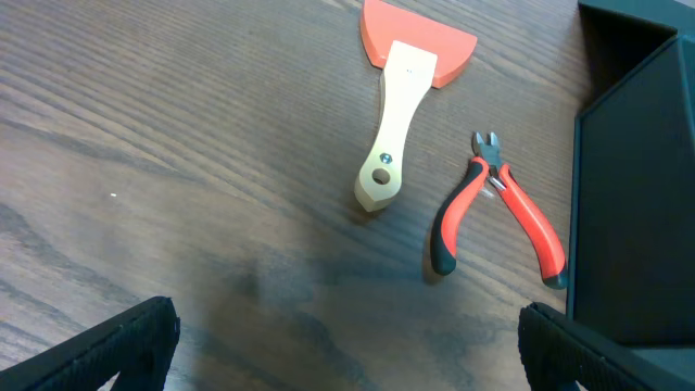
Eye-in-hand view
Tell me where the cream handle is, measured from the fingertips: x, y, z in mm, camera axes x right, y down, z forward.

(42, -125, 147)

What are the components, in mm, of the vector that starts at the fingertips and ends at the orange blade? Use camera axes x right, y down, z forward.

(30, -162, 168)

